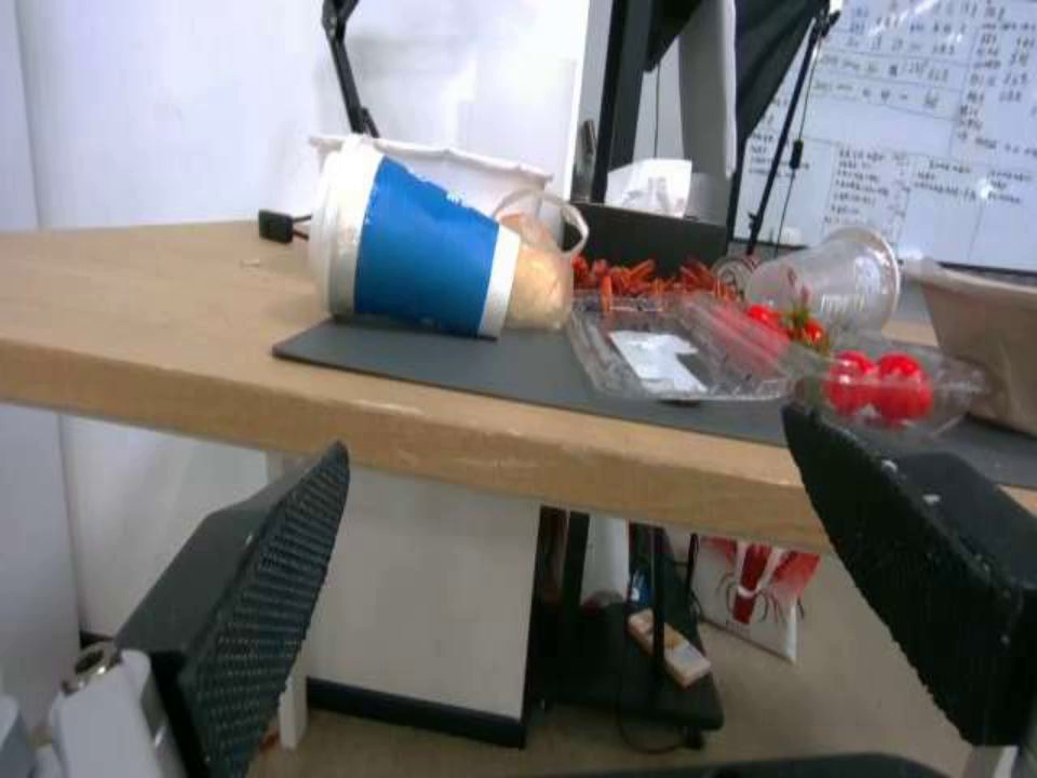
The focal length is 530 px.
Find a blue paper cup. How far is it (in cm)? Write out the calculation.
Pixel: (401, 250)
Edges: (312, 220), (515, 263)
Apparent size = √((515 - 312)² + (263 - 220)²) = 208 px
Real size ≈ 12.3 cm
Distance from the camera = focal length · real size / apparent size = 530 · 12.3 / 208 = 31.3 cm
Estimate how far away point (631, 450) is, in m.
0.23
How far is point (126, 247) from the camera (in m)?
0.46
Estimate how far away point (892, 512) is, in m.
0.08
